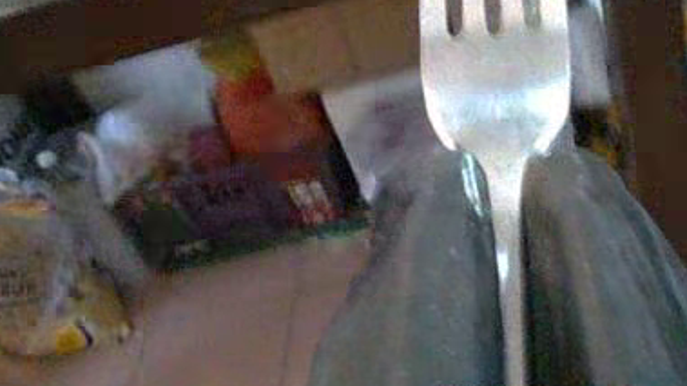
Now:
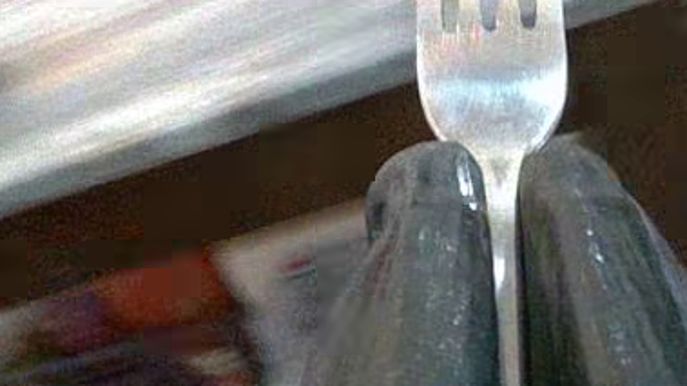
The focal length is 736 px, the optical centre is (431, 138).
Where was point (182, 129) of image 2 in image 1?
out of view
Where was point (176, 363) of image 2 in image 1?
[278, 189]
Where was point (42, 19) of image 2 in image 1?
out of view
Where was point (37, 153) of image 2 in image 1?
out of view
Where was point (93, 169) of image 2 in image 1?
out of view
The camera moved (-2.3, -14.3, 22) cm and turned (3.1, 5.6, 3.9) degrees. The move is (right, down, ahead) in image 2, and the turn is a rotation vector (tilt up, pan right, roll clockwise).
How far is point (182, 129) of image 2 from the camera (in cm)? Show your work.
In image 1: out of view, so can't triangulate
Depth by eye ≈ 34.0 cm
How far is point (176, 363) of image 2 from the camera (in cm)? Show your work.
In image 1: (278, 189)
Lens distortion: small
Without the rotation = (278, 189) rotated by (-3.1, -5.6, -3.9) degrees = (205, 244)
Shift in y = 244 − 363 = -119 px
Pixels from centre = 244 − 138 = 106 px
Depth = (focal length × move down − pixels from centre × move ahead) ÷ shift = (736 × (-14.3) − 106 × 22) ÷ (-119) = (-10524.8 − 2332) ÷ (-119) = -12856.8 ÷ (-119) = 108.0 cm
